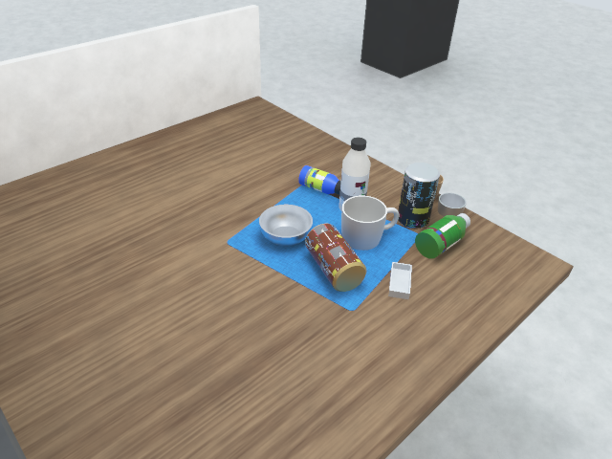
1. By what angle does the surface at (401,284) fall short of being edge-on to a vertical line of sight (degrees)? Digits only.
90
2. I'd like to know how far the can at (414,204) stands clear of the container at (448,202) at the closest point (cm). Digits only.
3
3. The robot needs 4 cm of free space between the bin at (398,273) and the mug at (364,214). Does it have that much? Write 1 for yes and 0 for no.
1
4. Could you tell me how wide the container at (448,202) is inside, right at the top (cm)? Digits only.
5
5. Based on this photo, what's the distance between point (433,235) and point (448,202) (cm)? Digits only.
19
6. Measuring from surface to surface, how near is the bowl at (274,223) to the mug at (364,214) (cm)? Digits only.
5
